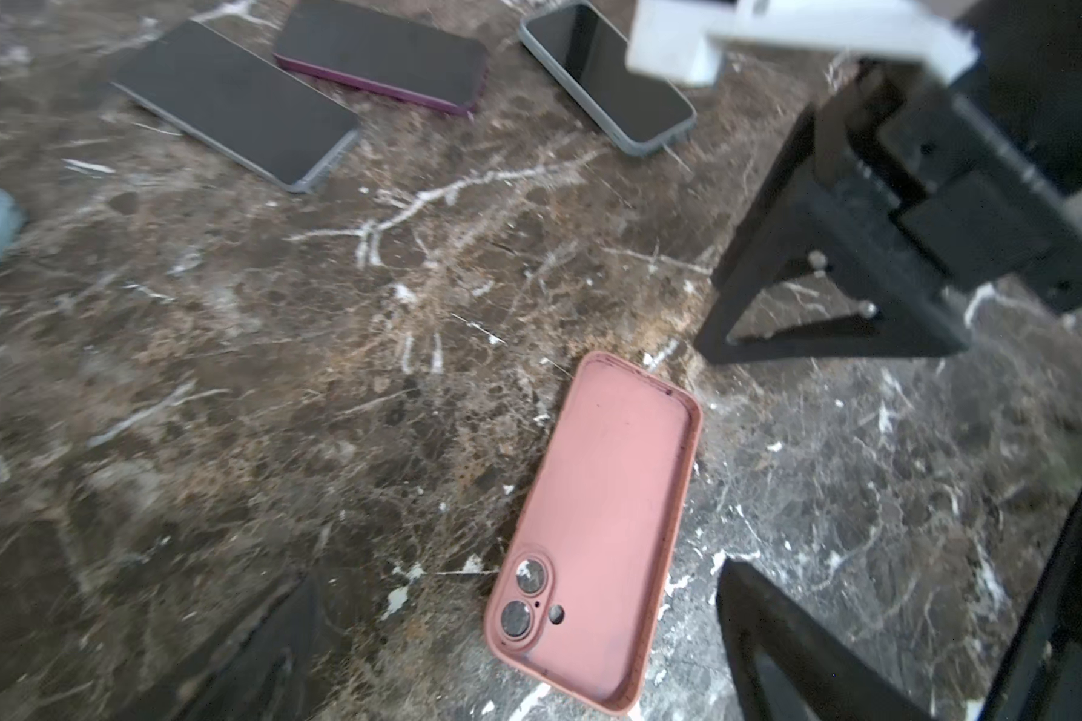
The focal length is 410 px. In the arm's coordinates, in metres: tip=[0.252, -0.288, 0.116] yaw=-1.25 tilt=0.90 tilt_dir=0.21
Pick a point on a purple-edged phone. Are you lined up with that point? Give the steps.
Purple-edged phone: at (364, 48)
Spot straight below the gripper: (482, 576)
Error right in the image: about -0.096 m
Error up in the image: about 0.325 m
Image right, in the arm's axes = (cos(yaw), sin(yaw)) = (cos(-1.25), sin(-1.25)) = (0.315, -0.949)
Image up, in the arm's axes = (-sin(yaw), cos(yaw)) = (0.949, 0.315)
Move = error right * image right + error up * image up = -0.096 * (0.315, -0.949) + 0.325 * (0.949, 0.315) = (0.278, 0.193) m
Goal = tip + move = (0.252, -0.288) + (0.278, 0.193) = (0.530, -0.095) m
Distance to move = sqrt(0.278^2 + 0.193^2) = 0.338 m
Lined up (within 0.02 m)? 0.338 >= 0.02, so no
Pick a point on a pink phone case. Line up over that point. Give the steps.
Pink phone case: at (594, 537)
Spot straight below the gripper: (482, 576)
Error right in the image: about 0.055 m
Error up in the image: about 0.016 m
Image right, in the arm's axes = (cos(yaw), sin(yaw)) = (cos(-1.25), sin(-1.25)) = (0.315, -0.949)
Image up, in the arm's axes = (-sin(yaw), cos(yaw)) = (0.949, 0.315)
Move = error right * image right + error up * image up = 0.055 * (0.315, -0.949) + 0.016 * (0.949, 0.315) = (0.033, -0.047) m
Goal = tip + move = (0.252, -0.288) + (0.033, -0.047) = (0.285, -0.335) m
Distance to move = sqrt(0.033^2 + (-0.047)^2) = 0.057 m
Lined up already (within 0.02 m)? 0.057 >= 0.02, so no
